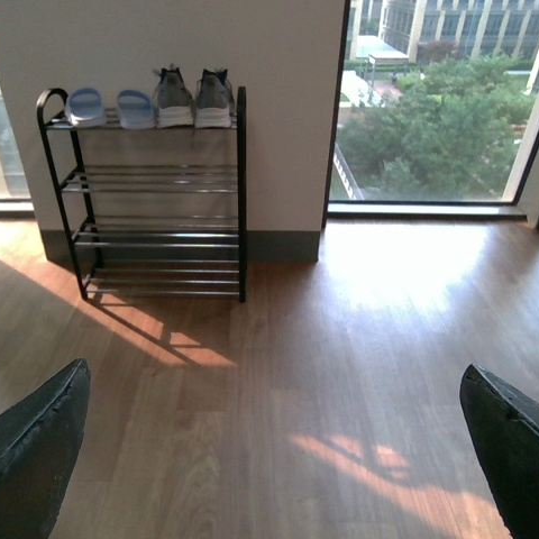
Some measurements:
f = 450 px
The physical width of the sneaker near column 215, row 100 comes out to 8.7 cm.
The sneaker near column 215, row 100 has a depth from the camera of 106.8 cm.
